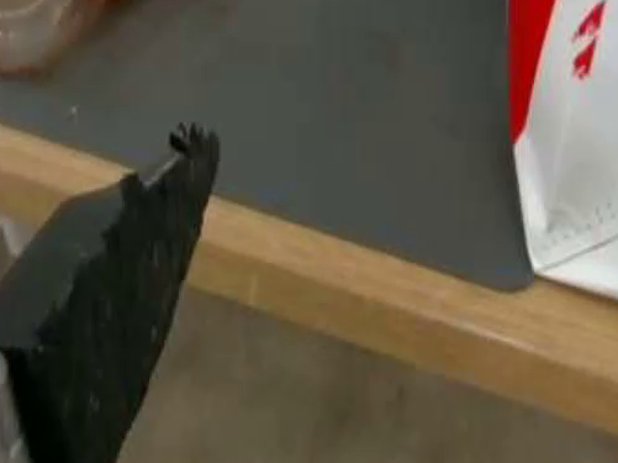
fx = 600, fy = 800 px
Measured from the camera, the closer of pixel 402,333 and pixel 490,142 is pixel 402,333.
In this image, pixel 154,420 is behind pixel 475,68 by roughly 80.5 cm.
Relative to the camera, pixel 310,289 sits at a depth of 25.7 cm.
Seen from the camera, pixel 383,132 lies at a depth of 30.9 cm.
